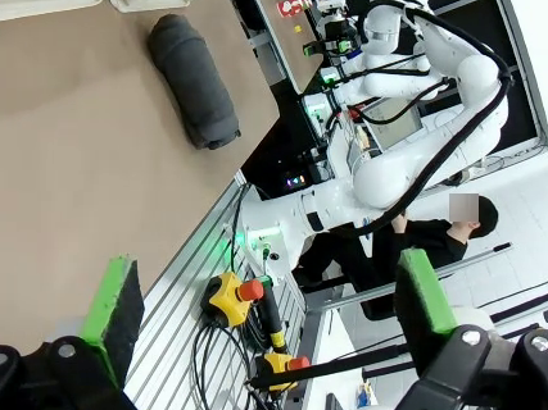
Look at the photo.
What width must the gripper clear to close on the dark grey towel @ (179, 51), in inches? 2.8
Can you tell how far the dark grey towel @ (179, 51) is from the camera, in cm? 65.6
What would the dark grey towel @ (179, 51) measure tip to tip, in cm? 21.4
